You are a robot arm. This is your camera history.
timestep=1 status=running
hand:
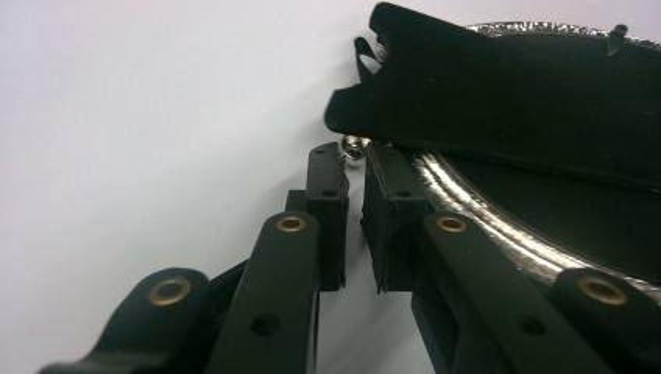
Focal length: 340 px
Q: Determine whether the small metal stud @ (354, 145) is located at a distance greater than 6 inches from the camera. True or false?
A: False.
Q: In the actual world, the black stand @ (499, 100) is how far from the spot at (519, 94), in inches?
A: 0.4
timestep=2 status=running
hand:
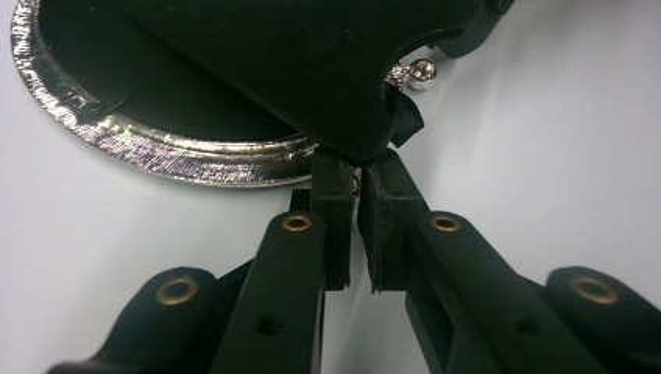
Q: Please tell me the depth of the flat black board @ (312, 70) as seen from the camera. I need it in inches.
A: 3.9
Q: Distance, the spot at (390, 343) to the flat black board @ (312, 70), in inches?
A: 3.3
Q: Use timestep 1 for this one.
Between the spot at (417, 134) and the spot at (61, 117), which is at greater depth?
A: spot at (61, 117)
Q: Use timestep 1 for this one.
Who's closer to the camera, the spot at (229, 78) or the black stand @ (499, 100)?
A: black stand @ (499, 100)
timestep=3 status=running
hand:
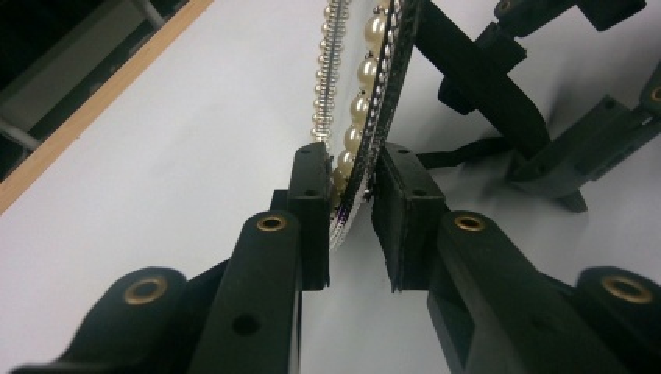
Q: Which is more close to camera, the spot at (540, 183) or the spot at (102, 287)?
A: spot at (540, 183)
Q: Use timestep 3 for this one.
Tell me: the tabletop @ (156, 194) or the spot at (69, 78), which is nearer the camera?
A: tabletop @ (156, 194)
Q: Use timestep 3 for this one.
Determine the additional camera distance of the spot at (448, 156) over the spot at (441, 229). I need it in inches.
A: 4.5
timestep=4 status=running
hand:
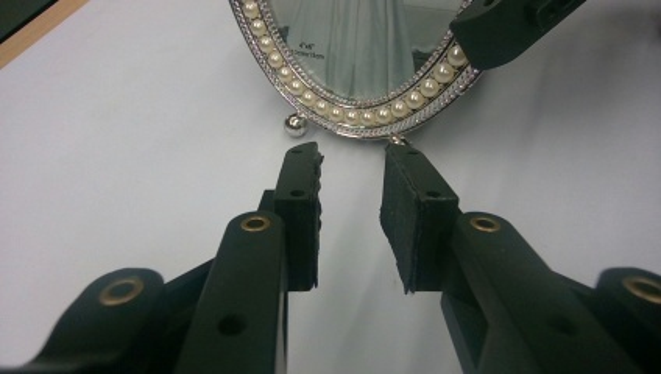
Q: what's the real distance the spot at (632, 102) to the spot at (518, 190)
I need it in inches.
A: 3.0
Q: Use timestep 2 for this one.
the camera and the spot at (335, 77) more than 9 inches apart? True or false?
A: False.
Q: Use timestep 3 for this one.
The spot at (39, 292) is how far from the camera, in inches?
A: 9.1
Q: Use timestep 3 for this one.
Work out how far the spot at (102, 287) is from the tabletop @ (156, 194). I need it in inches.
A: 2.8
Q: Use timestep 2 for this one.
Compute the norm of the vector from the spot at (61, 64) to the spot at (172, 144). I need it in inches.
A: 2.5
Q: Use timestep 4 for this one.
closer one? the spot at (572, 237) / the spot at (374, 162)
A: spot at (572, 237)
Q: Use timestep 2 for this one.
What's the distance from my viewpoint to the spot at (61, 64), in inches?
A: 5.1
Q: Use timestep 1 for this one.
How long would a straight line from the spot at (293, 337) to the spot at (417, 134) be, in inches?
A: 3.3
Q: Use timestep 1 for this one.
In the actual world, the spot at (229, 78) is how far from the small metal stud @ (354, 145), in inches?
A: 2.8
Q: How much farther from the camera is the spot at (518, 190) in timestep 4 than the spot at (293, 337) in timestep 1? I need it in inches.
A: 3.8
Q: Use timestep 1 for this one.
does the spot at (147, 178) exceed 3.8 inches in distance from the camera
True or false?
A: True.
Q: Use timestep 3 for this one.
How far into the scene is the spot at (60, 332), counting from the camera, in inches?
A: 8.1
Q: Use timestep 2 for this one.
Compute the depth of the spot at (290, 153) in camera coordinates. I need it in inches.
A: 4.4
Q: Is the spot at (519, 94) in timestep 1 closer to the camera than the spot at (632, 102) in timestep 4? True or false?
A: True.
